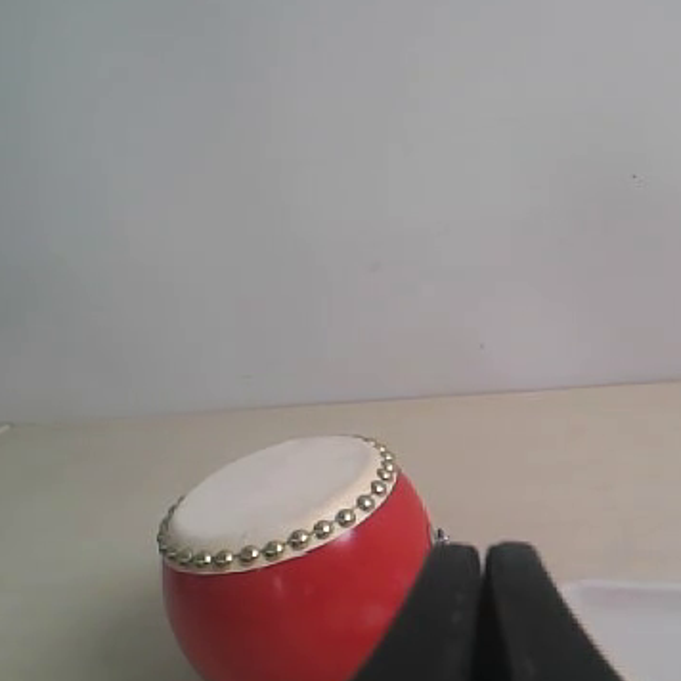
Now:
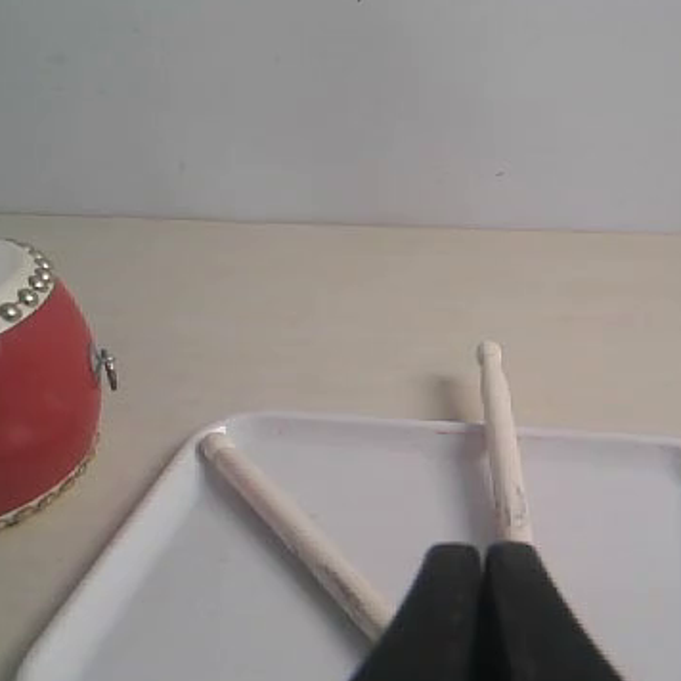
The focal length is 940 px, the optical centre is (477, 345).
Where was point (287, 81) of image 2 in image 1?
[575, 259]
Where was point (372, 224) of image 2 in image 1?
[666, 383]
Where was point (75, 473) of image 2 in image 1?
hidden
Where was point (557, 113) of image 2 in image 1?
out of view
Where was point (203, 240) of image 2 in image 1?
[508, 414]
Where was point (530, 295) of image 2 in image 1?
out of view
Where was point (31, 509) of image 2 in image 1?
out of view
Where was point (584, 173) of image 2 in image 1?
out of view
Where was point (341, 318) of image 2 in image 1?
[649, 481]
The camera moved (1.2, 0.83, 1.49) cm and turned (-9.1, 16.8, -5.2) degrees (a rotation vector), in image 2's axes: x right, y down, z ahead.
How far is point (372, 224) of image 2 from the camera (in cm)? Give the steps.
In image 1: (666, 383)
Lens distortion: small
Corrected for the turn = (666, 383) rotated by (9.1, -16.8, 5.2) degrees = (390, 237)
Shift in x = 390 - 372 = 18 px
Pixels from centre = 390 - 477 = -87 px
Depth = (focal length · move right - pixels from centre · move ahead) / shift = (940 · 1.2 - (-87) · 1.49) / 18 = (1128 - (-129.63)) / 18 = 1257.63 / 18 = 69.9 cm
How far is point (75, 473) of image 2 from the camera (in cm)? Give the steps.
In image 1: hidden, so can't triangulate
Estimated depth ≈ 44.8 cm
